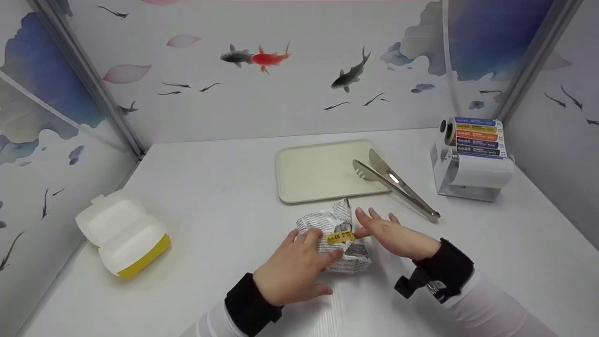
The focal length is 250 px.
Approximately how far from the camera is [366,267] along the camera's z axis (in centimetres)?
47.7

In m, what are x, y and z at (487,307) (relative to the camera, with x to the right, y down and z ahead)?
(0.259, 0.187, 0.333)

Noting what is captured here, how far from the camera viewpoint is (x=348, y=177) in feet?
2.238

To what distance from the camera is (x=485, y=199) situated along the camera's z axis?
23.41 inches

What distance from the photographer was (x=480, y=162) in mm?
536

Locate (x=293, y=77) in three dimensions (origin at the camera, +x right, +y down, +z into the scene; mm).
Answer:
(-6, -263, 721)

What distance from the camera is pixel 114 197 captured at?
0.653 m

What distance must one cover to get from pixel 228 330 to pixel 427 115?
31.20 inches

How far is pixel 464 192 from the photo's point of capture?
2.018 ft

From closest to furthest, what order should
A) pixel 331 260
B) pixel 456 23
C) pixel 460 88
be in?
pixel 331 260
pixel 456 23
pixel 460 88

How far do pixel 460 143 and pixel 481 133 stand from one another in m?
0.059

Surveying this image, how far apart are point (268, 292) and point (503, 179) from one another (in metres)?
0.542

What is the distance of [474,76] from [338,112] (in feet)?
1.289

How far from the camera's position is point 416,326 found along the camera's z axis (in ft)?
1.373

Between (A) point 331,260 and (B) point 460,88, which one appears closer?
(A) point 331,260

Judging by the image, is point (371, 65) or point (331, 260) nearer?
point (331, 260)

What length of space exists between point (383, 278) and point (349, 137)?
0.457 meters

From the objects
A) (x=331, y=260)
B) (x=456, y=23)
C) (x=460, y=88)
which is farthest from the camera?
(x=460, y=88)

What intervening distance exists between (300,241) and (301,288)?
0.267 ft

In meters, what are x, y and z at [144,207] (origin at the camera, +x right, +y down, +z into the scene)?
(-0.374, 0.099, 0.617)

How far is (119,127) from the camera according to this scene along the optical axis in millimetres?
787

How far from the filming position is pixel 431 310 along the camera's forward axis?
1.424 ft

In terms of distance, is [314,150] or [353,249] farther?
[314,150]
